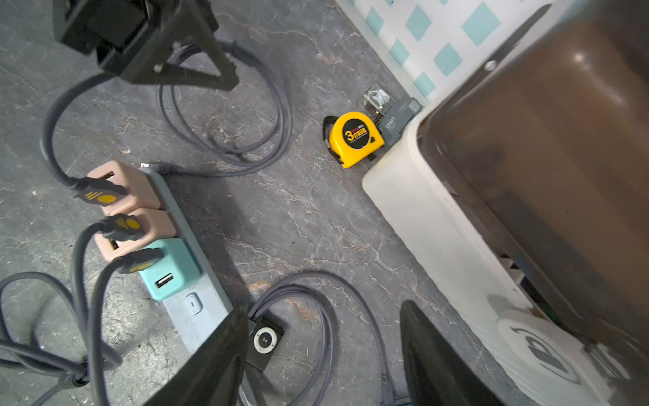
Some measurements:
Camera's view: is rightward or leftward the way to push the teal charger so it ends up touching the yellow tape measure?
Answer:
rightward
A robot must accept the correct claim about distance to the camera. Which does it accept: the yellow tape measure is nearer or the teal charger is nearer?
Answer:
the teal charger is nearer
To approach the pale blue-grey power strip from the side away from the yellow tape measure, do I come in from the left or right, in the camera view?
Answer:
left
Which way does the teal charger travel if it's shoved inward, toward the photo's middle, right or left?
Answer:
right
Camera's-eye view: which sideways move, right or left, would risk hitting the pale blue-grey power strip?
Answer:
left
